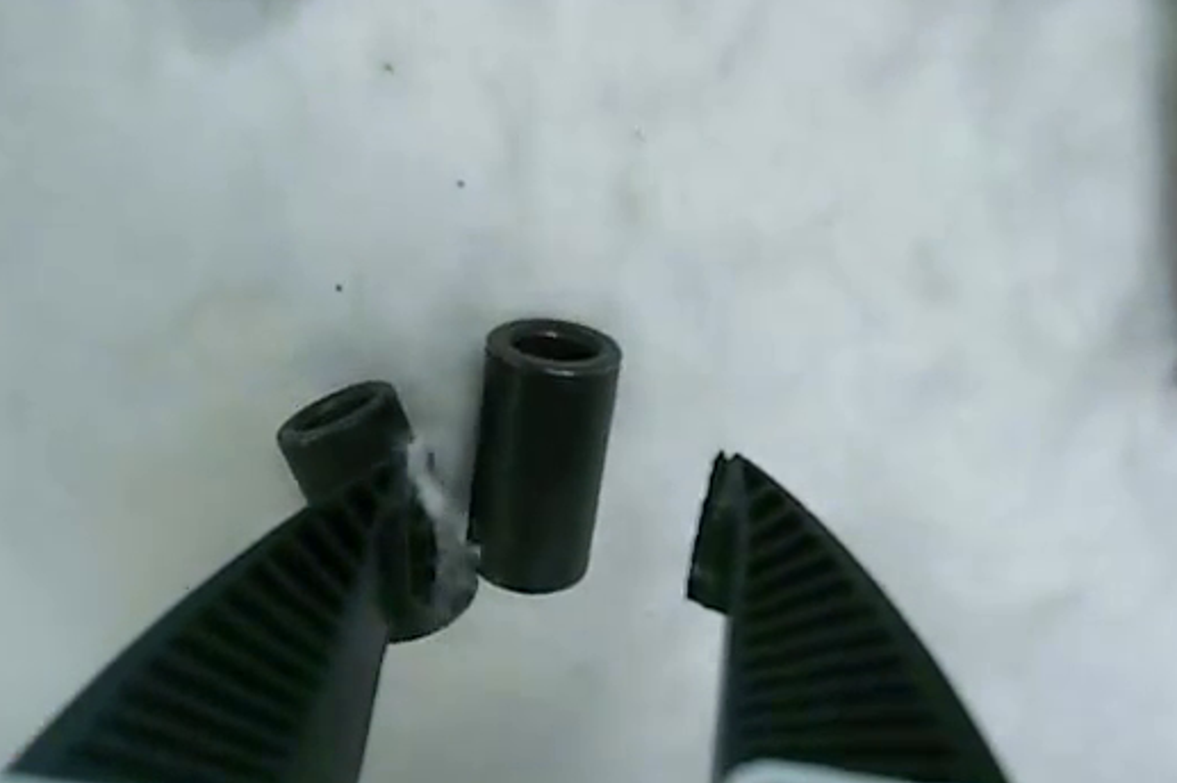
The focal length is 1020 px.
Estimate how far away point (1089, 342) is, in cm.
15.6
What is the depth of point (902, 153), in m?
0.151
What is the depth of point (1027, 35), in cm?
14.3
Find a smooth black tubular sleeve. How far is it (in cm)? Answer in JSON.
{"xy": [549, 404], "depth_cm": 14.8}
